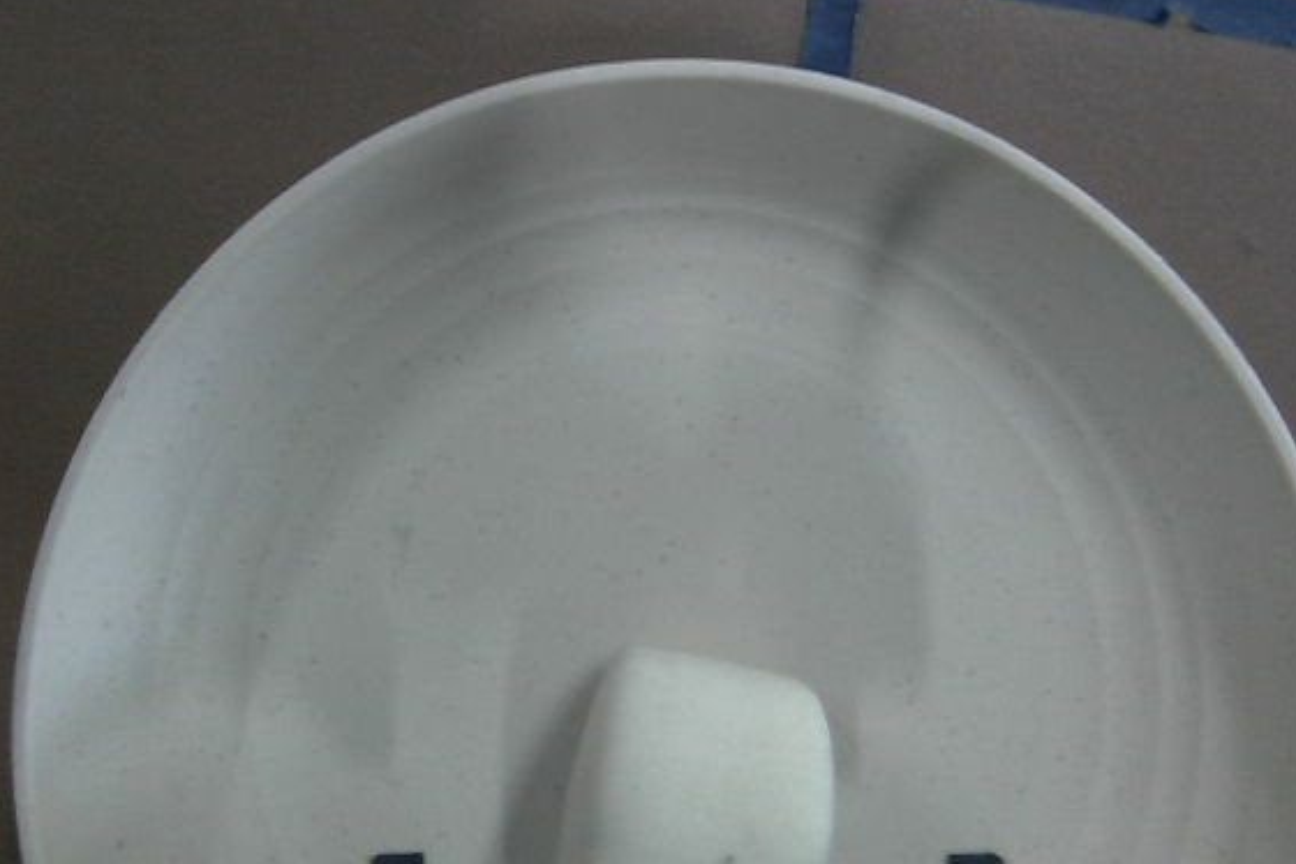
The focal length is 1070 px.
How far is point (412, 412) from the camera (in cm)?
18.2
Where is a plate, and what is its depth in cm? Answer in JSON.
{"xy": [564, 336], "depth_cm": 18.3}
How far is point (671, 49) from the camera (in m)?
0.19
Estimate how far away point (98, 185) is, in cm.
19.1
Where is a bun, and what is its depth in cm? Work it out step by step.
Pixel: (701, 756)
Endpoints: (576, 756), (832, 756)
Size in pixels = 832 − 576 = 256 px
True size ≈ 3.8 cm
Distance = focal length × true size ÷ size in pixels = 1070 × 3.8 ÷ 256 = 15.9 cm
